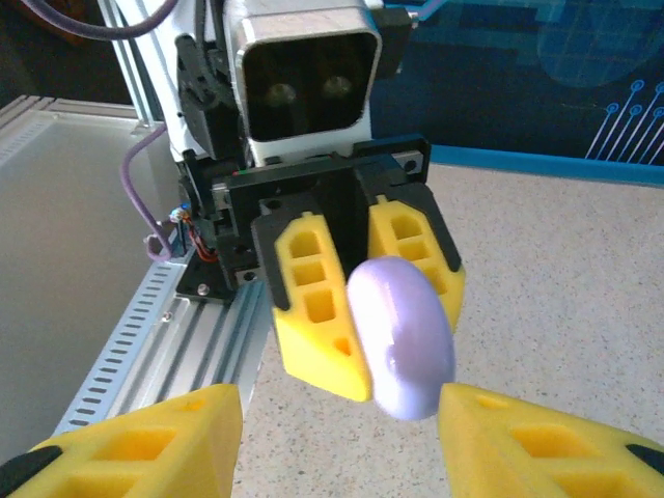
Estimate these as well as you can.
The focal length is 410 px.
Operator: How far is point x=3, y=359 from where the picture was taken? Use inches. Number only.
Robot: 17
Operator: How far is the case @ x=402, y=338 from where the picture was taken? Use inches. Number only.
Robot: 4
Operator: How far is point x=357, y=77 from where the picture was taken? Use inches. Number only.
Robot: 5
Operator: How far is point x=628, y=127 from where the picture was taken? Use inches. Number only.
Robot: 27
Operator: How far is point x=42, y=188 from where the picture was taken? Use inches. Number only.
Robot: 24
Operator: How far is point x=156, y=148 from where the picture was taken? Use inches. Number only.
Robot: 28
